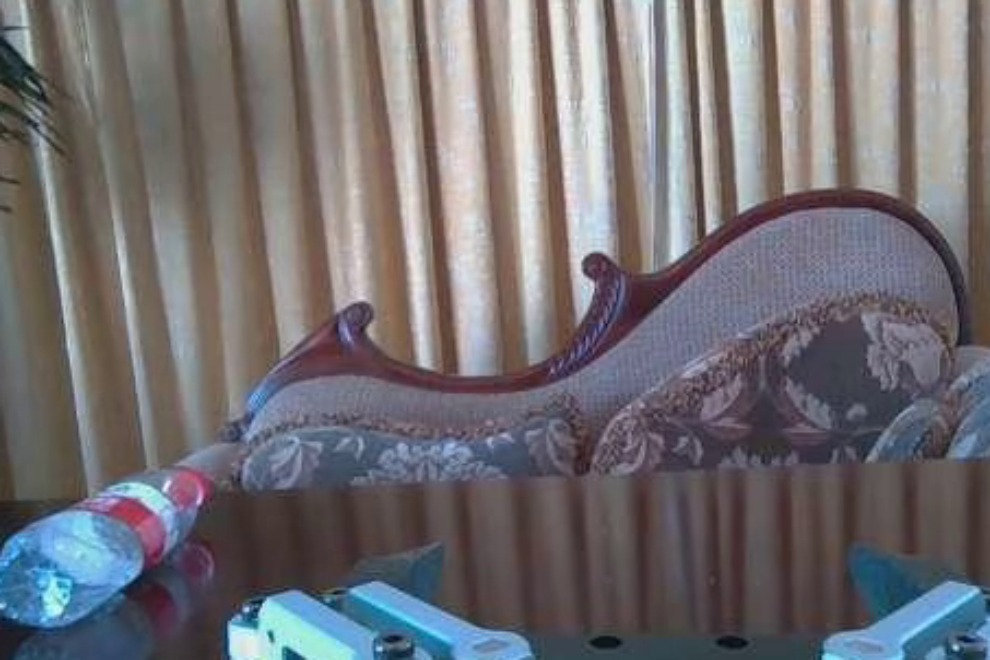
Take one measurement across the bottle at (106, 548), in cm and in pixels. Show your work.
Real span ~ 6.3 cm
Opposite edges: (82, 500), (125, 586)
Span in the image = sqrt((125 - 82)**2 + (586 - 500)**2) = 96 px
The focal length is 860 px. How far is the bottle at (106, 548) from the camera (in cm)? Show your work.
Distance from the camera = focal length * real span / span in the image = 860 * 6.3 / 96 = 56.4 cm
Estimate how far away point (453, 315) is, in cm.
249.4
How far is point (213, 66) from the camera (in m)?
2.400
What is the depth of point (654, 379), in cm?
185.6
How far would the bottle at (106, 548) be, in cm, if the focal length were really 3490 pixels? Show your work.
Distance from the camera = focal length * real span / span in the image = 3490 * 6.3 / 96 = 229.0 cm
